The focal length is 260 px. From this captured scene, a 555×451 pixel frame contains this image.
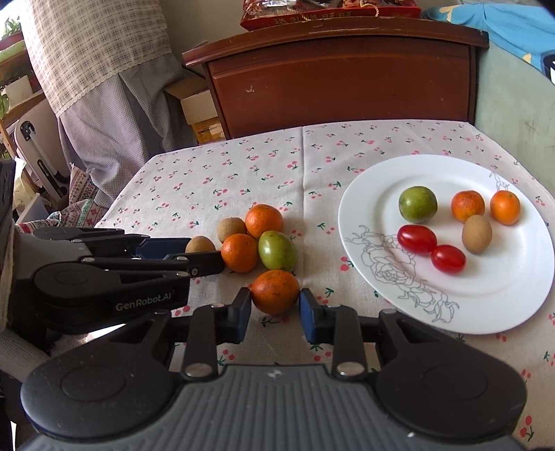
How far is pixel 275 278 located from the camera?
0.465ft

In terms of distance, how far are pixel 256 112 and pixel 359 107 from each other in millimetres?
168

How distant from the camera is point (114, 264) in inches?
4.90

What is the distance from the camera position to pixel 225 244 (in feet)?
0.64

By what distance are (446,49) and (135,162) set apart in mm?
655

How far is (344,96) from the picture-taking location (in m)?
0.35

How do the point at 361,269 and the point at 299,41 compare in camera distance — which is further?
the point at 299,41

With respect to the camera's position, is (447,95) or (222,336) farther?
(447,95)

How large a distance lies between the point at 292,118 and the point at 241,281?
0.991 ft

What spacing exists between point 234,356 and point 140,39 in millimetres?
663

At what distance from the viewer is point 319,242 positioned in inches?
8.10

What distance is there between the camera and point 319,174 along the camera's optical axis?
10.42 inches

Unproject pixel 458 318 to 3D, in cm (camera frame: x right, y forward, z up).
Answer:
(10.9, 11.8, -5.0)

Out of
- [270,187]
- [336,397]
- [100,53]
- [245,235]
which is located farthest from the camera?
[100,53]

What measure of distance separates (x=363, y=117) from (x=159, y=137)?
17.74 inches

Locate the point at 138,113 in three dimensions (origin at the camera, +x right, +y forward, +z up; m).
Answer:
(-0.309, 0.487, 0.275)

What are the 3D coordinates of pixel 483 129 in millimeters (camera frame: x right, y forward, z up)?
(345, 295, 171)

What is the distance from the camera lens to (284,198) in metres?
0.26

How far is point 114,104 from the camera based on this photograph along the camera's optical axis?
0.45 m

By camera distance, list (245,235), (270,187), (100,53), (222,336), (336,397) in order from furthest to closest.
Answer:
(100,53) > (270,187) > (245,235) > (222,336) > (336,397)

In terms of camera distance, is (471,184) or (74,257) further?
(471,184)

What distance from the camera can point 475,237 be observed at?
146 millimetres
